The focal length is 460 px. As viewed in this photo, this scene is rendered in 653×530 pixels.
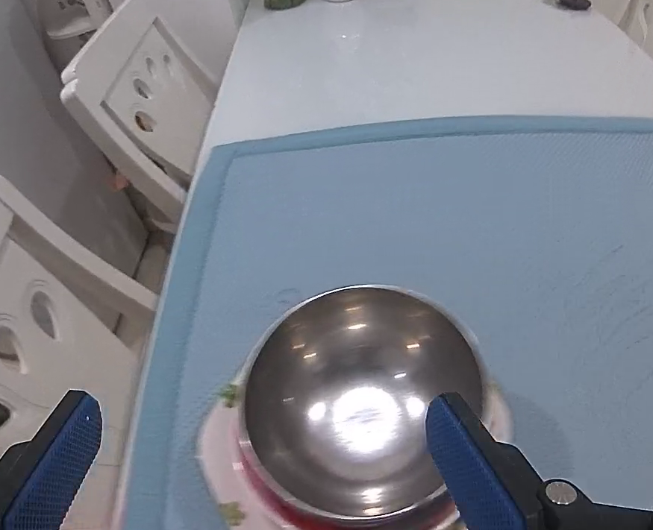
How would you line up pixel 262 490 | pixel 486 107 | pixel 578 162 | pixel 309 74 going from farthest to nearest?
pixel 309 74 → pixel 486 107 → pixel 578 162 → pixel 262 490

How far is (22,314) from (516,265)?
0.450 metres

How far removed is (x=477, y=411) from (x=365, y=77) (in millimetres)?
549

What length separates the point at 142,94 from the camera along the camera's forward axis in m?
0.608

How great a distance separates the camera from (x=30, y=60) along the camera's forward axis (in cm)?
87.1

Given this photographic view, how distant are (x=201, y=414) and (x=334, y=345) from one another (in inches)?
6.10

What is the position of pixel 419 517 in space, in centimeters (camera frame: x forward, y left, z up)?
(18.7, -4.7, -11.6)

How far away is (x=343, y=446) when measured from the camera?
21.9 centimetres

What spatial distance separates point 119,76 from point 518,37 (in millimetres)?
643

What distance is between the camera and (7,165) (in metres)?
0.823

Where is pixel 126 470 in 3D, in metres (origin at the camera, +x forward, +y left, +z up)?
(0.306, 0.151, -0.162)

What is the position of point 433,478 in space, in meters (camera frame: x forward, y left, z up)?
(0.185, -0.050, -0.094)

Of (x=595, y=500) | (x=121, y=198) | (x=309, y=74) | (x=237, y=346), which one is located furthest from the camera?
(x=121, y=198)

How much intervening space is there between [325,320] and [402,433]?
7.1 centimetres

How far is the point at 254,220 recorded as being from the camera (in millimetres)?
453

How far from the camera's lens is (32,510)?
0.207ft

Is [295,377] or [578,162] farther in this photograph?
[578,162]

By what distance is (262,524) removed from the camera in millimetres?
241

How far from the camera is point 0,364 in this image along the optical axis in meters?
0.314

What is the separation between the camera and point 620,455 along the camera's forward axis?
266 millimetres

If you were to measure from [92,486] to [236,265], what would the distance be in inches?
10.26

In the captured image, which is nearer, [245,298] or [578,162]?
[245,298]

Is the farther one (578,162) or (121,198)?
(121,198)
